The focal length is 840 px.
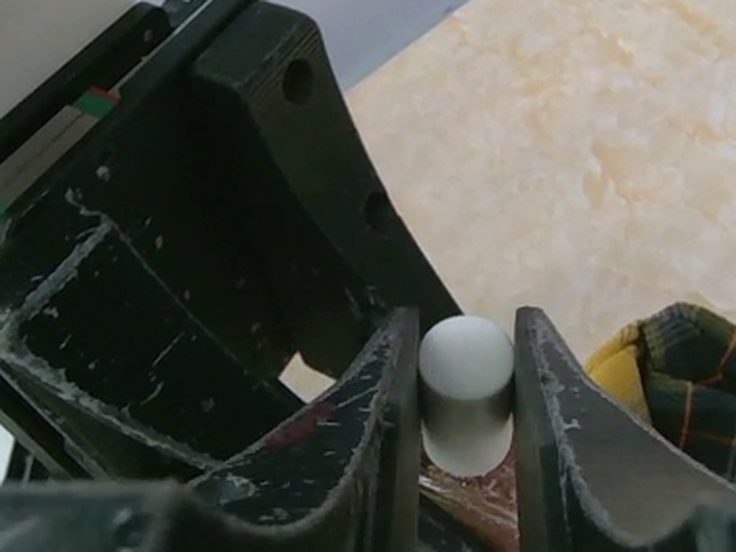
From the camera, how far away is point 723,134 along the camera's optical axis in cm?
46.7

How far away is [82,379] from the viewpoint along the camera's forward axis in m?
0.12

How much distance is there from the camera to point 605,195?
487mm

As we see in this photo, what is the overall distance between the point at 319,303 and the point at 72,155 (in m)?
0.06

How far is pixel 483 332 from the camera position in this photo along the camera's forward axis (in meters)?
0.13

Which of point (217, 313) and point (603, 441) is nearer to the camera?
point (603, 441)

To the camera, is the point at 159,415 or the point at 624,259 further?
the point at 624,259

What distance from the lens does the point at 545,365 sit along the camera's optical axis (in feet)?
0.36

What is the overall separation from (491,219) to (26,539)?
494 mm

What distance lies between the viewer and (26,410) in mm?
158

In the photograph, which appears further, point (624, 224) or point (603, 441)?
point (624, 224)

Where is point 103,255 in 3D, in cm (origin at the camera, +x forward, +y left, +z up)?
(12.2, 3.6, 0.3)

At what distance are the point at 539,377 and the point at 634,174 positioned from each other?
41.1 centimetres

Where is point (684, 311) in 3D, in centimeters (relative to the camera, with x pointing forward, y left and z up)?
(37.5, -14.8, -1.7)

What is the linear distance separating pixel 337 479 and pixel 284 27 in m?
0.09

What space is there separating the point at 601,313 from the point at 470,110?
187mm

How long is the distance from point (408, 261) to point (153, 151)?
53 mm

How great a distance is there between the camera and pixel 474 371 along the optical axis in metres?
0.13

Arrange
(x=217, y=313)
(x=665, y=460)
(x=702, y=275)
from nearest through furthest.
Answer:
(x=665, y=460) < (x=217, y=313) < (x=702, y=275)

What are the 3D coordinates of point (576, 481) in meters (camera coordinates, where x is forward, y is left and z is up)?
(0.075, -0.019, -0.018)

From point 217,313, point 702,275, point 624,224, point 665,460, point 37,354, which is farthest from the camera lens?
point 624,224

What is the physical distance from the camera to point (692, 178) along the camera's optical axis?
46.4 centimetres

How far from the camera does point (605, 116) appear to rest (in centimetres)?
51.2
